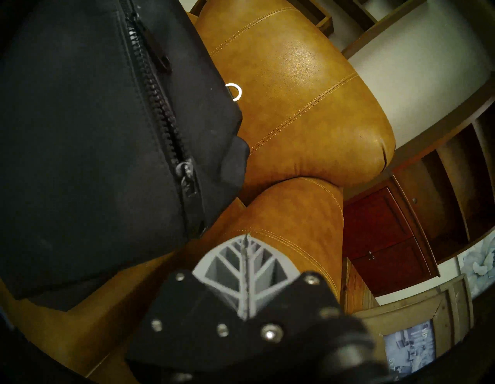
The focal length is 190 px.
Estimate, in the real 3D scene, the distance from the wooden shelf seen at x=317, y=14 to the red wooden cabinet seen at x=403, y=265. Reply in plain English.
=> My estimate is 72.4 in.
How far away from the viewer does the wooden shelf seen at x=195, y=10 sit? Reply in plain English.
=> I'd say 49.8 in.
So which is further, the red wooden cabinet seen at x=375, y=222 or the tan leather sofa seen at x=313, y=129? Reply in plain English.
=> My answer is the red wooden cabinet.
